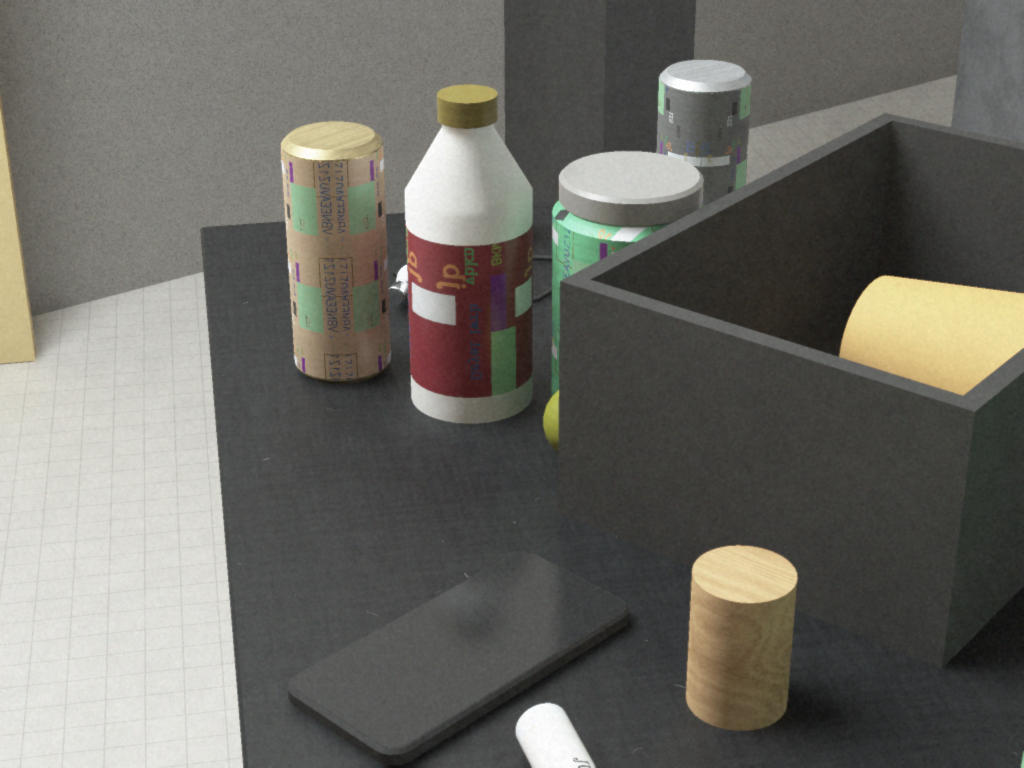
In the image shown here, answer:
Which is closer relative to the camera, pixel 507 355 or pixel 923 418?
pixel 923 418

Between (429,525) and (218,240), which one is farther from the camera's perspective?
(218,240)

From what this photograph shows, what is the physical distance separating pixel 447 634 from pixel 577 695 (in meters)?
0.062

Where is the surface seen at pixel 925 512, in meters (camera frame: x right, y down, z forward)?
(0.165, 0.051, 0.712)

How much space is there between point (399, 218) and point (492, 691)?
0.534m

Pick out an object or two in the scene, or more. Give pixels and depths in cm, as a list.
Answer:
- can (337, 251): 92.8 cm
- cylinder (740, 637): 67.9 cm

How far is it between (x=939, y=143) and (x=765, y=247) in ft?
0.443

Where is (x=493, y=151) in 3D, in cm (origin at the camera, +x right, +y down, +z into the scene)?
(-0.9, -11.5, 88.1)

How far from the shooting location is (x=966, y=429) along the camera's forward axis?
68.6 centimetres

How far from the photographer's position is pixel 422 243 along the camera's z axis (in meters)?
0.891

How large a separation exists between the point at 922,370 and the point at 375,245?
11.42 inches

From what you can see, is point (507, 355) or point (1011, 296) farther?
point (507, 355)

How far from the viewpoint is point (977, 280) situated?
3.249ft

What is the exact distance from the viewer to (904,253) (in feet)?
3.326

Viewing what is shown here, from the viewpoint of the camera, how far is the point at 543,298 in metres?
1.065

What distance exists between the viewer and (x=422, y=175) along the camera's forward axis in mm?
888

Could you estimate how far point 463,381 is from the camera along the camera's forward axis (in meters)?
0.916

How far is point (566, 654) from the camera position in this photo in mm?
735
